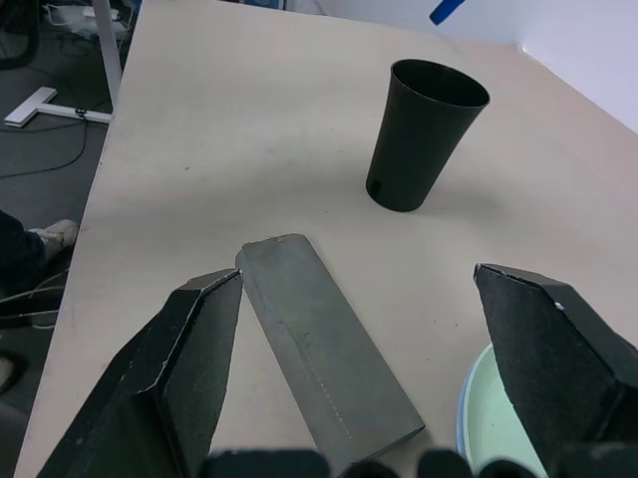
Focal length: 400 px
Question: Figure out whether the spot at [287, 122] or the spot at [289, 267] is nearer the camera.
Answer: The spot at [289, 267]

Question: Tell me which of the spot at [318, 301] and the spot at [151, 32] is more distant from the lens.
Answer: The spot at [151, 32]

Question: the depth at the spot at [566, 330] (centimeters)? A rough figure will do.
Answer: 7cm

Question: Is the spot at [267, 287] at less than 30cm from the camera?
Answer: Yes

